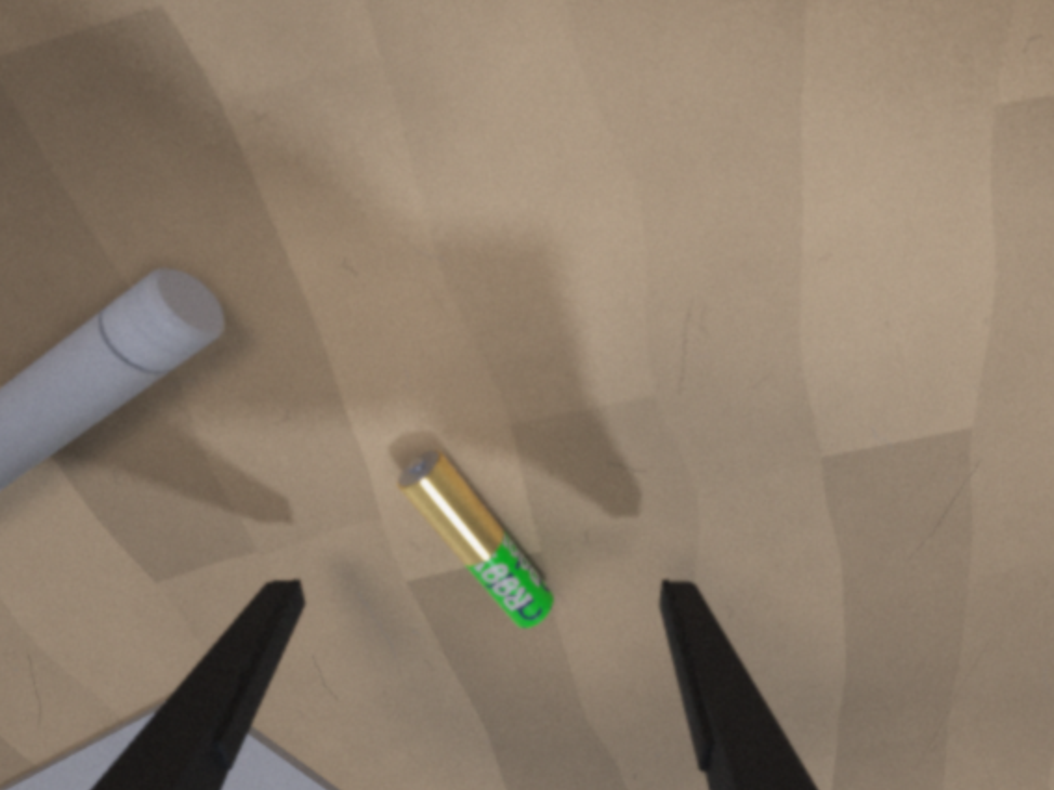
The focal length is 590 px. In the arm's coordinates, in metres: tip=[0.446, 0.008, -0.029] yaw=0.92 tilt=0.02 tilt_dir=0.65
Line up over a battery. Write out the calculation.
Battery: pixel (476, 538)
Where the gripper would land: (483, 567)
Gap right in the image ~ -0.001 m
Gap up in the image ~ 0.007 m
Image right, in the arm's axes = (cos(yaw), sin(yaw)) = (cos(0.92), sin(0.92)) = (0.606, 0.796)
Image up, in the arm's axes = (-sin(yaw), cos(yaw)) = (-0.796, 0.606)
Move = gap right * image right + gap up * image up = -0.001 * (0.606, 0.796) + 0.007 * (-0.796, 0.606) = (-0.006, 0.003) m
Target = tip + move = (0.446, 0.008) + (-0.006, 0.003) = (0.440, 0.011) m
Distance to move = sqrt((-0.006)**2 + 0.003**2) = 0.007 m
Lined up before moving (within 0.02 m)? 0.007 < 0.02, so yes
